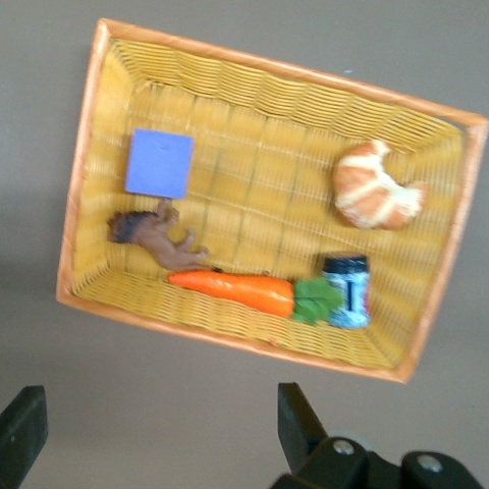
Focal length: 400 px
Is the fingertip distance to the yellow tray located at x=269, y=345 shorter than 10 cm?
No
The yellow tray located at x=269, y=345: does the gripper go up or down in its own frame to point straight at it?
Down
